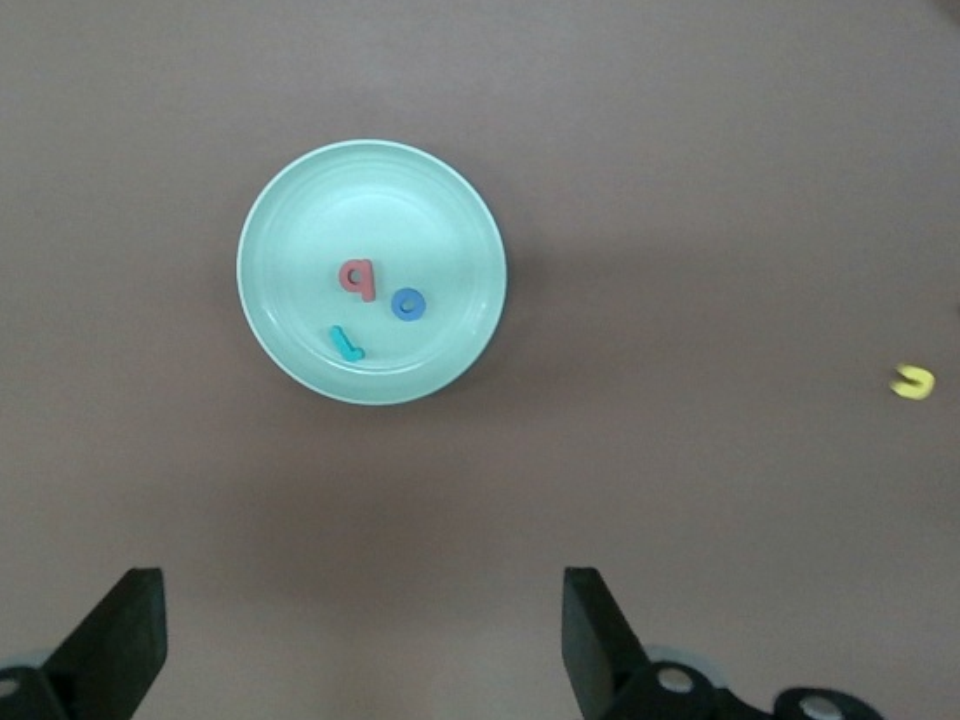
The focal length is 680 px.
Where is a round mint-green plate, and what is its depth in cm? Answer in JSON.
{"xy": [381, 202], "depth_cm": 49.9}
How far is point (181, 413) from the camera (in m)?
0.556
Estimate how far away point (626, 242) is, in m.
0.502
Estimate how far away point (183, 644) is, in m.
0.617
